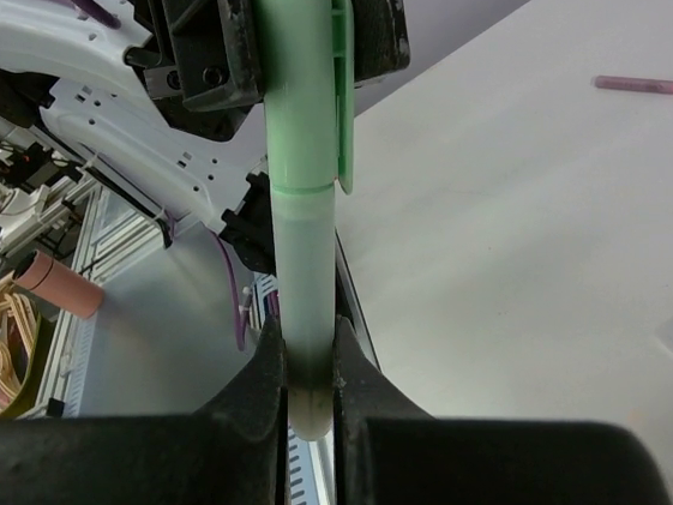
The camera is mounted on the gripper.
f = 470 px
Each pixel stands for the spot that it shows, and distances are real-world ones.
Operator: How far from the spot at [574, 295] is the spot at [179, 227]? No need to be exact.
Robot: 639 mm
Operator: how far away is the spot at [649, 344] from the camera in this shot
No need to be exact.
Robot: 349 mm
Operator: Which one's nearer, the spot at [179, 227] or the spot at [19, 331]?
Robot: the spot at [179, 227]
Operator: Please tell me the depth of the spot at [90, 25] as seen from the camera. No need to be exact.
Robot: 301 mm
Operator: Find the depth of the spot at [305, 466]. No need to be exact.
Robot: 433 mm
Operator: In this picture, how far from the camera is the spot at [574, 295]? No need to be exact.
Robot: 399 mm
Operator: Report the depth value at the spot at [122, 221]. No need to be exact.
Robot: 953 mm
